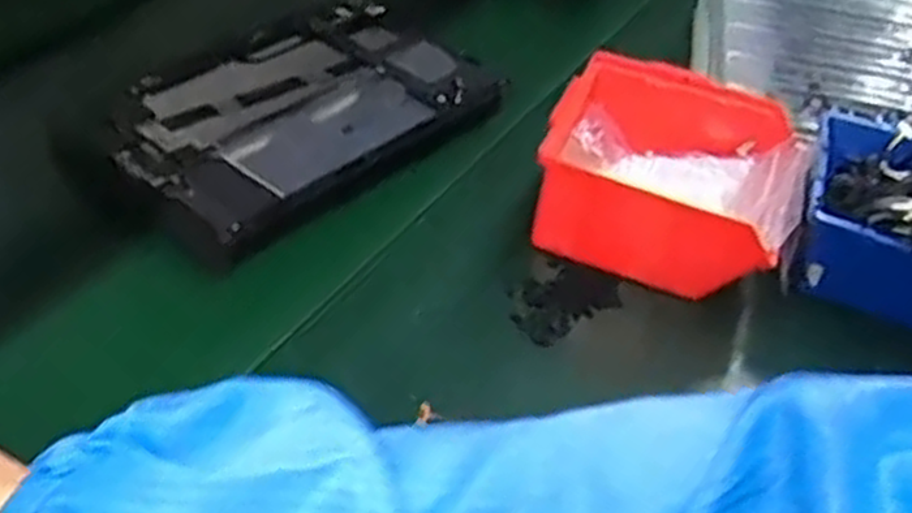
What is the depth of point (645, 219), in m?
0.532
